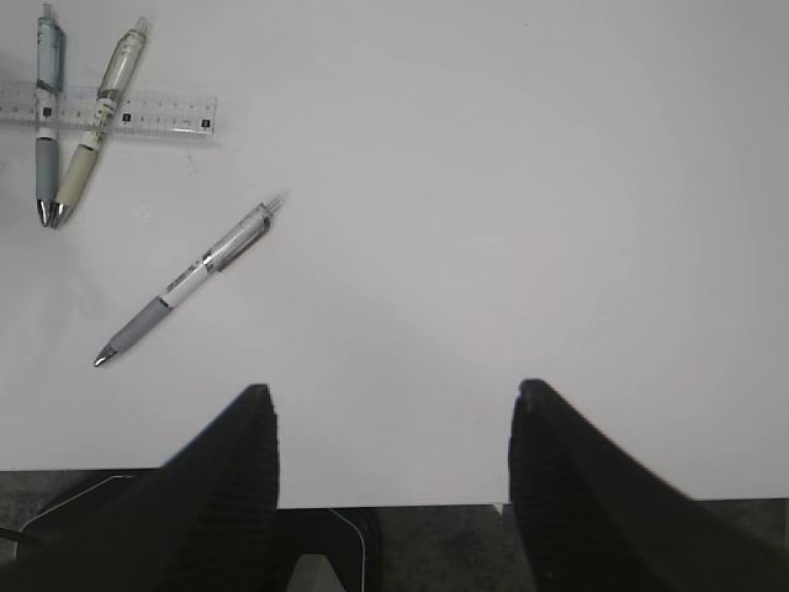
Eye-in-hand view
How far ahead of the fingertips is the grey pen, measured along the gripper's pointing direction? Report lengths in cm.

Roughly 23.8 centimetres

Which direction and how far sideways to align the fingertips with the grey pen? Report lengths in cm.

12.2 centimetres left

